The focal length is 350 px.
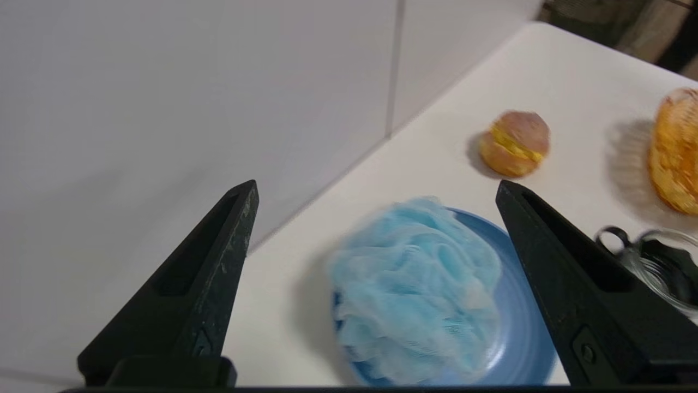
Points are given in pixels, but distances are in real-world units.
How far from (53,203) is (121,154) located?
44 mm

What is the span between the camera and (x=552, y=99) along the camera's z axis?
0.494 m

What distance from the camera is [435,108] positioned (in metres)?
0.492

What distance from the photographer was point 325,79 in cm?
31.1

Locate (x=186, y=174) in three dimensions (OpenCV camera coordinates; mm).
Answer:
(-118, -17, 255)

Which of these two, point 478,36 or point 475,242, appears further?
point 478,36

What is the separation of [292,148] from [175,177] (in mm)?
113

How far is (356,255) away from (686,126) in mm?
389

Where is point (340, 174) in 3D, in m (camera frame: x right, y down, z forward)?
(-0.010, -0.030, 0.430)

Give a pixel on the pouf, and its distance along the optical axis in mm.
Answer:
(417,290), 345 mm

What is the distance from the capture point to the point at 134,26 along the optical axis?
6.97 inches

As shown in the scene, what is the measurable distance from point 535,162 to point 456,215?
0.392 ft

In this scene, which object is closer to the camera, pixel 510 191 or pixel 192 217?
pixel 510 191

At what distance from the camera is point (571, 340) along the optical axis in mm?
85

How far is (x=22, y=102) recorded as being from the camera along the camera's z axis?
0.527 feet

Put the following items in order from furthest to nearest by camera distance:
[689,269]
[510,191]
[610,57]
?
1. [610,57]
2. [689,269]
3. [510,191]

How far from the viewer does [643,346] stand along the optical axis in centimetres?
6.4

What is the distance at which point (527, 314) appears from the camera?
315mm
